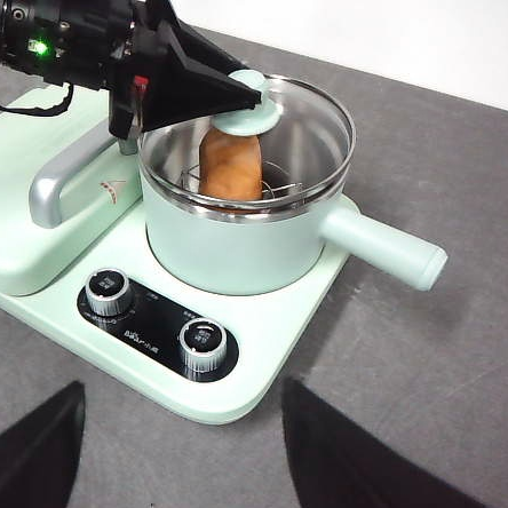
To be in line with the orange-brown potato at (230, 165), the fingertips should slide 3.6 cm right.
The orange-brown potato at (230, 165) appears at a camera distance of 37.4 cm.
